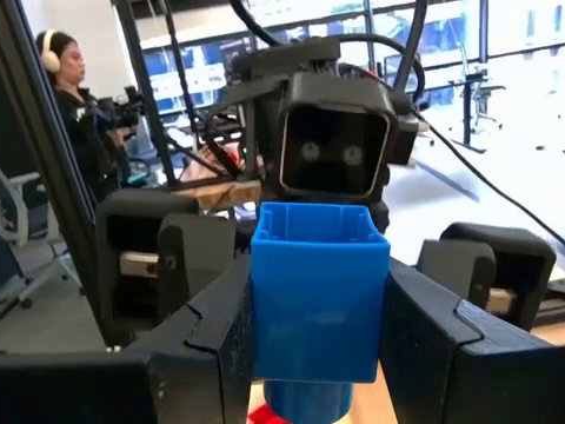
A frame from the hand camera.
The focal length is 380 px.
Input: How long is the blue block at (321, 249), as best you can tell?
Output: 4.7 centimeters
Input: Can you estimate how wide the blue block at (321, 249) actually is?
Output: 2.9 centimeters
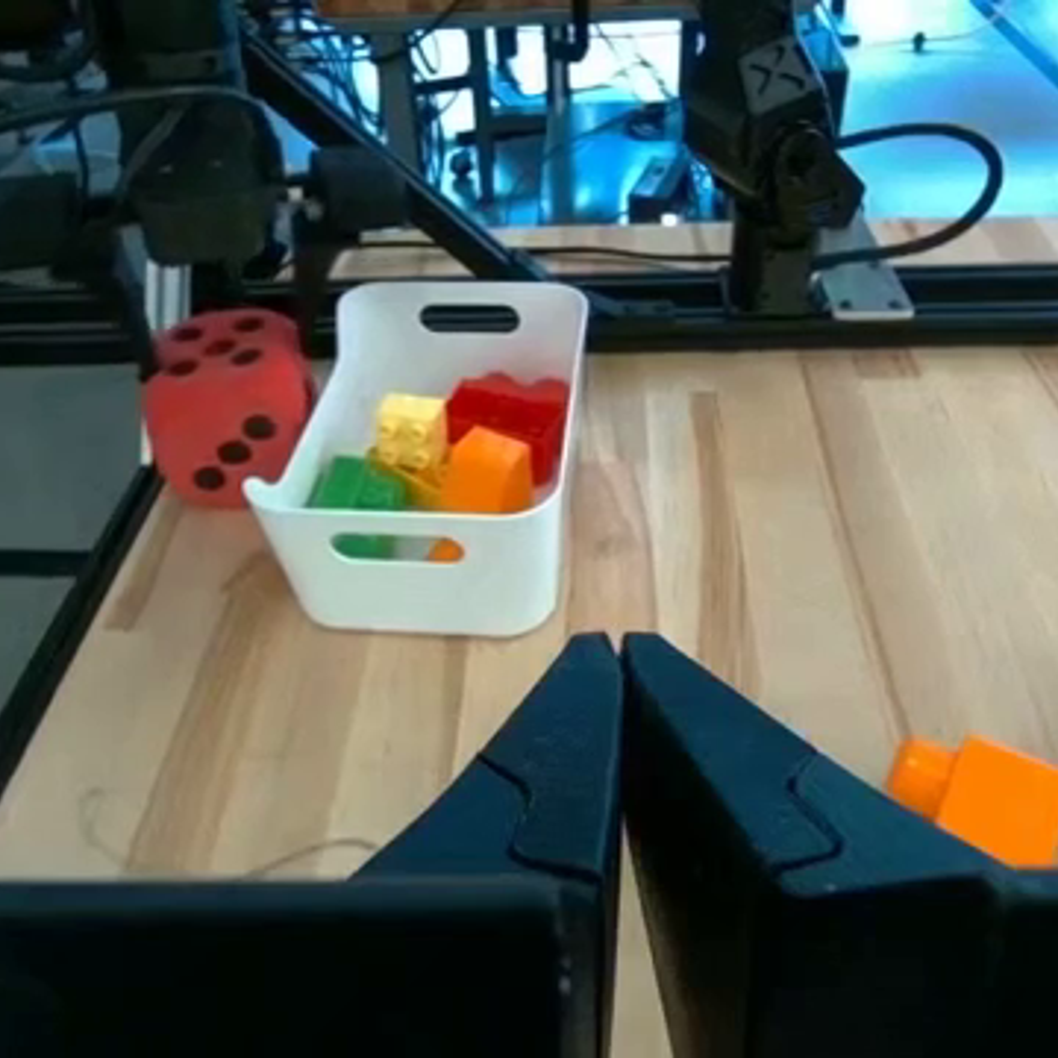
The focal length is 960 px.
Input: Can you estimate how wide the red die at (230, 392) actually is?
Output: 8.3 centimeters
